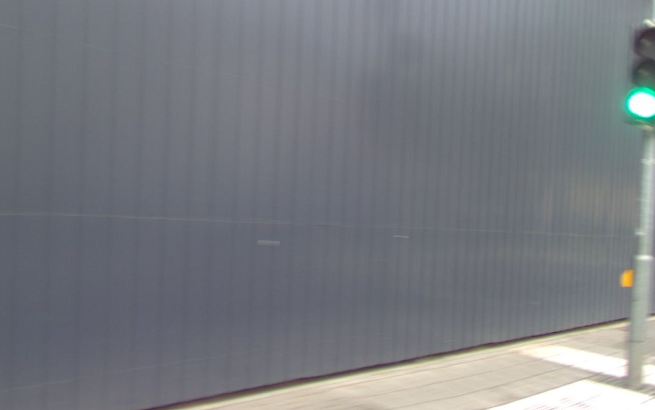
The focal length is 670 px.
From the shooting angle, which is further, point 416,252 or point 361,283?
point 416,252

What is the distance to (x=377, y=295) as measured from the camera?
6.11 meters

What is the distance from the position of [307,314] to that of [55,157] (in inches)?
97.1

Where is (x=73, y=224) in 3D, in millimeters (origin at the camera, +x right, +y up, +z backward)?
(-1505, -112, -3791)

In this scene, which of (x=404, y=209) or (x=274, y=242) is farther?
(x=404, y=209)

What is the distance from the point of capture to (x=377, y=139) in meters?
6.03

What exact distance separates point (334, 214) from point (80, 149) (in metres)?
2.37

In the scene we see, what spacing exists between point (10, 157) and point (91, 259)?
30.9 inches

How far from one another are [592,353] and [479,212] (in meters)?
2.08

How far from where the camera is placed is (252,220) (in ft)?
16.3

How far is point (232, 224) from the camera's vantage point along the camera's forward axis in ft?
15.6

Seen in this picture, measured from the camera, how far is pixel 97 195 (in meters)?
3.93

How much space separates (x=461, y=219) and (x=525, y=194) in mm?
1361

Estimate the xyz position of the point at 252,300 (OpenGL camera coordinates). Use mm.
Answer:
(-565, -692, -4934)

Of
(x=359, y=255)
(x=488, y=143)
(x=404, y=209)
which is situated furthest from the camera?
(x=488, y=143)

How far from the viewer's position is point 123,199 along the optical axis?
4101 millimetres

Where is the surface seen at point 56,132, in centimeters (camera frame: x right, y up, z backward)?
(-158, 41, -373)

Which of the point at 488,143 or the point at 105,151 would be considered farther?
the point at 488,143

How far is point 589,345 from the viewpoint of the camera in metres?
8.33

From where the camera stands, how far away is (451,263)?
703 centimetres

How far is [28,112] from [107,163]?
0.59 meters

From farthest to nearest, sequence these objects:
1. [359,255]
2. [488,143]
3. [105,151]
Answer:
[488,143] → [359,255] → [105,151]

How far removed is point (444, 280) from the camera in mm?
6918
